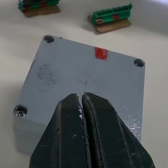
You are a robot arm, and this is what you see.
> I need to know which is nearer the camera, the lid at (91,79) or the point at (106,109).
The point at (106,109)
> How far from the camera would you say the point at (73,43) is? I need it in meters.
0.177 meters
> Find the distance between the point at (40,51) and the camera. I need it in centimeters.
16.7 centimeters
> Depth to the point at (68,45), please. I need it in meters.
0.174 meters
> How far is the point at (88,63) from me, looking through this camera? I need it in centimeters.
16.9 centimeters
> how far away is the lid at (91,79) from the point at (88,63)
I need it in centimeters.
1.2 centimeters
